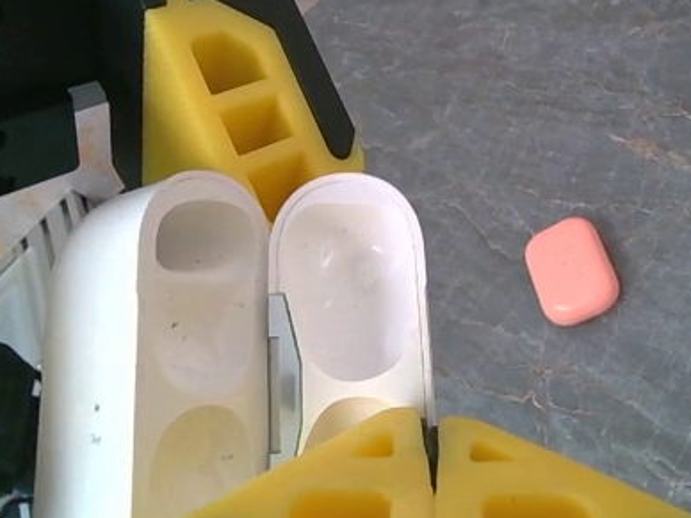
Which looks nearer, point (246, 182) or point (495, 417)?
point (246, 182)

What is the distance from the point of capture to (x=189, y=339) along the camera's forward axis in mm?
99

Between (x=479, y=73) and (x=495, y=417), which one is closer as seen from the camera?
(x=495, y=417)

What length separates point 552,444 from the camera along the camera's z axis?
0.36 meters

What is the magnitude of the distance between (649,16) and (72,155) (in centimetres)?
40.5

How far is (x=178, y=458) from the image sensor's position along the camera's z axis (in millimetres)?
98

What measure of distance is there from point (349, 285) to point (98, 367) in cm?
3.5

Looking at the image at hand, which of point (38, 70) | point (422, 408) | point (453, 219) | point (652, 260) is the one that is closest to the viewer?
point (422, 408)

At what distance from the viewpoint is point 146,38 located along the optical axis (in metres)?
0.12

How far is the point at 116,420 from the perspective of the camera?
9.5cm

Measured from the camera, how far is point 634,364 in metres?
0.35

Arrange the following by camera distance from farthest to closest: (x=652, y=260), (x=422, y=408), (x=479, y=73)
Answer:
(x=479, y=73) → (x=652, y=260) → (x=422, y=408)

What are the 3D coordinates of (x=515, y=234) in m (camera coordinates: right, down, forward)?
(0.107, -0.015, 0.428)

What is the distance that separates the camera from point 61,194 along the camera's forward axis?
2.566ft

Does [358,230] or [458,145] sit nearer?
[358,230]

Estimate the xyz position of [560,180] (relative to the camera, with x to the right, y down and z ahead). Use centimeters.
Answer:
(13.5, -4.9, 42.4)

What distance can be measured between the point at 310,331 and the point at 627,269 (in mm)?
318

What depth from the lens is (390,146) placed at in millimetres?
524

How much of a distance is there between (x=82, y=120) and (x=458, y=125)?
1.392 ft

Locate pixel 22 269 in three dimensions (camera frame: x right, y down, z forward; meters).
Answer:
(-0.327, 0.008, 0.764)

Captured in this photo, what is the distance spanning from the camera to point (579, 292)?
367mm

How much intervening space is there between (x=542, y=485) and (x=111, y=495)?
5.5 cm

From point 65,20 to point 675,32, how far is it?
399 mm
